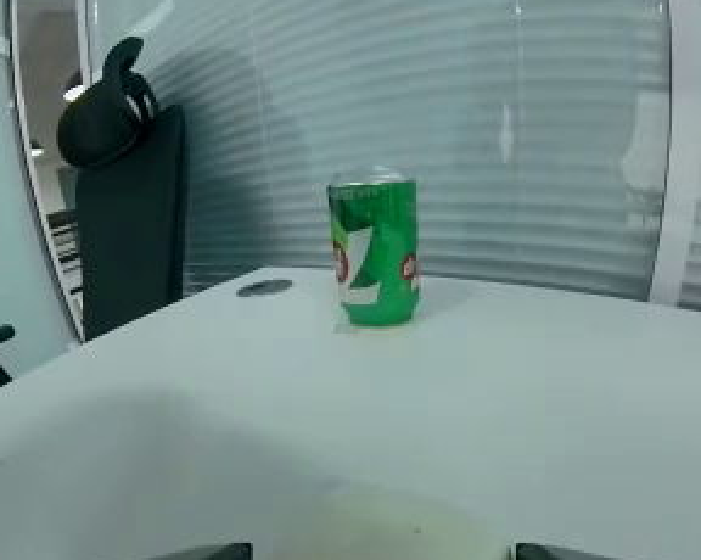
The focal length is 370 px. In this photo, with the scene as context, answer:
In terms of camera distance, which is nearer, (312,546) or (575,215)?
(312,546)

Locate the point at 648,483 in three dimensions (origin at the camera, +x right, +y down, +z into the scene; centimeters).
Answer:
(12.2, 7.7, 10.5)

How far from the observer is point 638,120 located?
0.307 metres

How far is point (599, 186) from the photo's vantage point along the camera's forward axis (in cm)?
34.6

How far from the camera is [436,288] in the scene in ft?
1.192

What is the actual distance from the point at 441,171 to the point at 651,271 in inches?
10.48

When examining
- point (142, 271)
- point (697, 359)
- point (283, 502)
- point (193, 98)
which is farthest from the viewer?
point (193, 98)

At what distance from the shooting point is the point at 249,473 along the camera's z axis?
0.150m

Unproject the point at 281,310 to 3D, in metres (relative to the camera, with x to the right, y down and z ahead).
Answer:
(-0.067, 0.028, 0.357)

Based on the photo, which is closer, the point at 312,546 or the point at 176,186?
the point at 312,546

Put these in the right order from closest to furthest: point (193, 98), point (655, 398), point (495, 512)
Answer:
point (495, 512)
point (655, 398)
point (193, 98)

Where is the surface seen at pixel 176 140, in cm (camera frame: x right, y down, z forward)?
(-23.7, -19.8, 49.4)

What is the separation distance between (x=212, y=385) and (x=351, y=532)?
0.187 meters

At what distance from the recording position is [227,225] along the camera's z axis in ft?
2.265

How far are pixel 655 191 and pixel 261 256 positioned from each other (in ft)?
1.919

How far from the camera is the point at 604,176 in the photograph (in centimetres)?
34.1

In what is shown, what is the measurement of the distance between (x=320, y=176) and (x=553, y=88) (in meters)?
0.324

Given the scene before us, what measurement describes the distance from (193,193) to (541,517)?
77.2cm

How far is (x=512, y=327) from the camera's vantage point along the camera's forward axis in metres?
0.261

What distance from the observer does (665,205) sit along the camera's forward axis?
29.9cm

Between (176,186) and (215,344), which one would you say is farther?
(176,186)

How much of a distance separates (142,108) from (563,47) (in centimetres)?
70.4

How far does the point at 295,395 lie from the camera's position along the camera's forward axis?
208 millimetres
